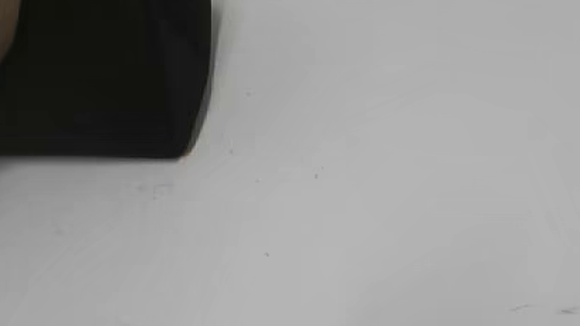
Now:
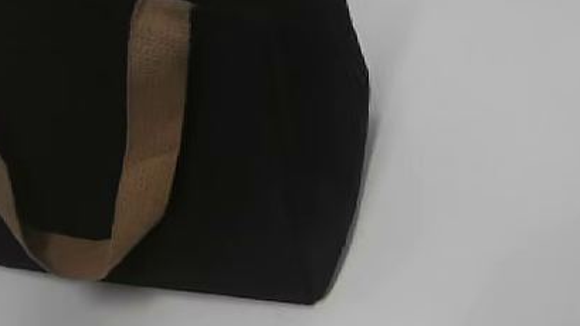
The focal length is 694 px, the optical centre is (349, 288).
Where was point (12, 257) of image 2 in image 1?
out of view
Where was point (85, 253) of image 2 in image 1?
out of view
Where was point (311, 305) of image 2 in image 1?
[174, 159]
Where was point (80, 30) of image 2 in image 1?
out of view
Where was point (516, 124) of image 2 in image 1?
[349, 9]
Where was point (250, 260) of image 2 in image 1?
[108, 99]
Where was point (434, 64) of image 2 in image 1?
out of view
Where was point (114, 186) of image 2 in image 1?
out of view
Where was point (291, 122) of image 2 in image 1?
out of view
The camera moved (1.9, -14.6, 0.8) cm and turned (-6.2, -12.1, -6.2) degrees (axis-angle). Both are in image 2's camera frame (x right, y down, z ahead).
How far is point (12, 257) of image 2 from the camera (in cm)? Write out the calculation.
In image 1: out of view, so can't triangulate
Depth by eye ≈ 43.5 cm
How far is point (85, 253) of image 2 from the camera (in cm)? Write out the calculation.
In image 1: out of view, so can't triangulate
Depth by eye ≈ 40.3 cm
